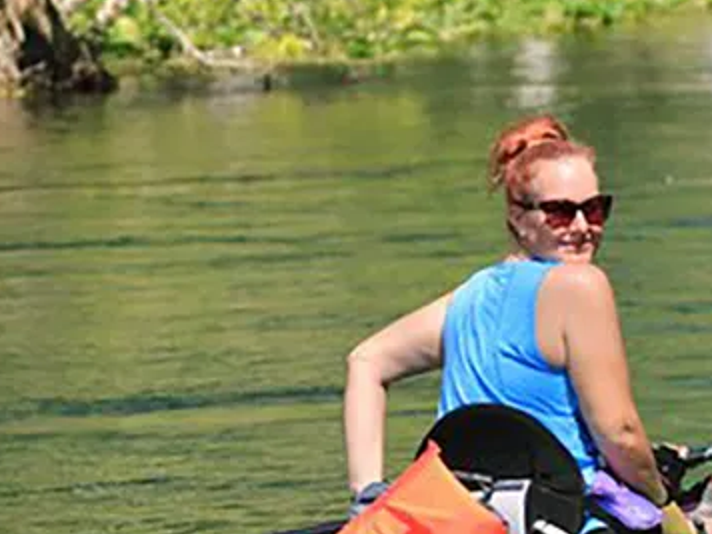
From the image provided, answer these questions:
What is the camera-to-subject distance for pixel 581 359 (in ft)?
31.5

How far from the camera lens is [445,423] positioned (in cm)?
968

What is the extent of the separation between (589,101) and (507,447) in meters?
20.1

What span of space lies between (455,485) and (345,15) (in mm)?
24828

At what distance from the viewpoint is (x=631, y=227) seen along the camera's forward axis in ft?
68.2

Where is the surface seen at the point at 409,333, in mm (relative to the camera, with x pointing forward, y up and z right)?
(10022, -172, 138)

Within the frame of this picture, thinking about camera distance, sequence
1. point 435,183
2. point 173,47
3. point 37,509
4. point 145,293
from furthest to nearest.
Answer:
point 173,47 → point 435,183 → point 145,293 → point 37,509

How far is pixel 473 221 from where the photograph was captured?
21.4 m

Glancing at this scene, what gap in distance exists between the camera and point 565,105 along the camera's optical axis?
2937 cm

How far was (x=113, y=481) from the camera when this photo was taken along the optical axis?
13331 mm

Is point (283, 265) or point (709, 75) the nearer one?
point (283, 265)

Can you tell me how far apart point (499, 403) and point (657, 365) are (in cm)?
584

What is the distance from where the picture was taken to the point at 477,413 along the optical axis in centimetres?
965

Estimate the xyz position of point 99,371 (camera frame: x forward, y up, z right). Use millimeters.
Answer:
(16191, -436, -1073)

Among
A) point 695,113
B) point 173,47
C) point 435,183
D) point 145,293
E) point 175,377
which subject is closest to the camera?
point 175,377

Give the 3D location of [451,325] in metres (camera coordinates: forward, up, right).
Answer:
(9.84, -0.15, 0.24)

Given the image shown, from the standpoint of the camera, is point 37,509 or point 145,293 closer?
point 37,509

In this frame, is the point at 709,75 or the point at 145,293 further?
the point at 709,75

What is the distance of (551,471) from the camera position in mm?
9652

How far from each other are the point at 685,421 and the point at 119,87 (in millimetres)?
19900

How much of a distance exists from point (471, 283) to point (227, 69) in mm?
24819

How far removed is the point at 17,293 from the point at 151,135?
926 centimetres

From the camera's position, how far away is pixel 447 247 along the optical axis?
2009 cm
